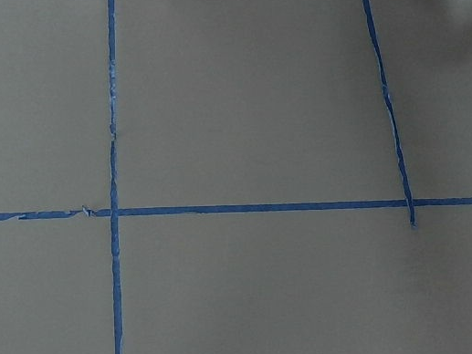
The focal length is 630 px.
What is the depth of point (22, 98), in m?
0.89
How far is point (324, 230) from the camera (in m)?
0.84
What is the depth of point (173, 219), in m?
0.84
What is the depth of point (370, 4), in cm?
100.0
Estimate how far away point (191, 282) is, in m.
0.80
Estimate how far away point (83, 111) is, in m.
0.90
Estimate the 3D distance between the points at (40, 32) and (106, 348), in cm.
46.6
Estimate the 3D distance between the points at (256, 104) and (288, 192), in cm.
13.9
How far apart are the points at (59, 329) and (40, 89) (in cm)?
33.4
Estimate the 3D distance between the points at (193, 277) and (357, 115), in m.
0.34
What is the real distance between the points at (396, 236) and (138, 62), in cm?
43.2
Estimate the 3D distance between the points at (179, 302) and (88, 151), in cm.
23.8
